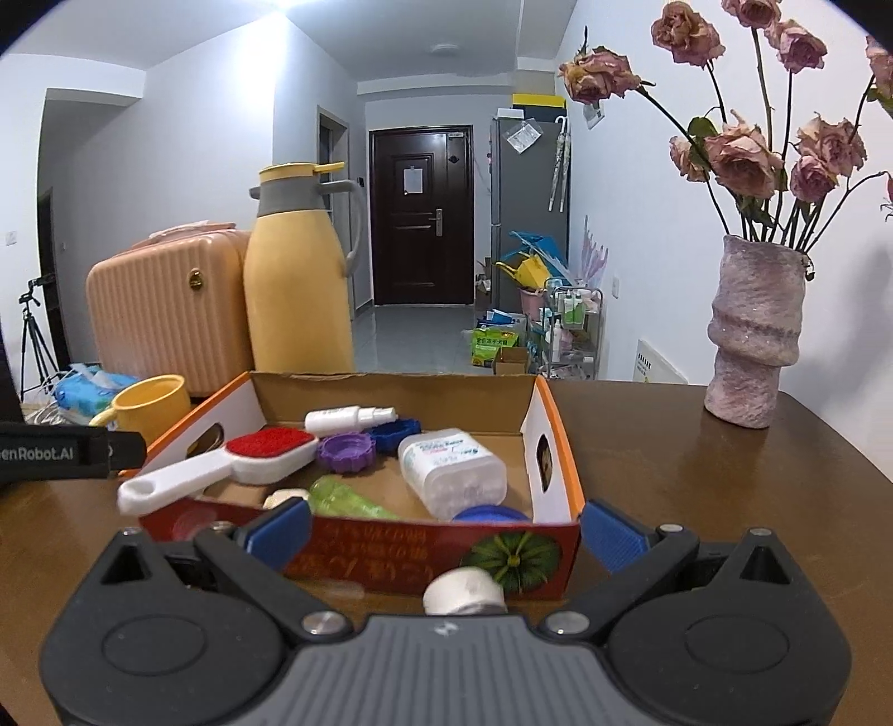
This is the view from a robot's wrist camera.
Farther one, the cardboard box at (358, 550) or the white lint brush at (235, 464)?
The white lint brush.
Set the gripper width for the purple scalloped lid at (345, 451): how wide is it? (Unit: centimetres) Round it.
6 centimetres.
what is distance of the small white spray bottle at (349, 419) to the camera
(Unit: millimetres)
414 millimetres.
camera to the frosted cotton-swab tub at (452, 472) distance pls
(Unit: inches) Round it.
11 inches.
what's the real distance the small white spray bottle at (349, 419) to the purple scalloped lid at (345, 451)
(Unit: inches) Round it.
2 inches.
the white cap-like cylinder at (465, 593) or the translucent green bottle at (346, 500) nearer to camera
The white cap-like cylinder.
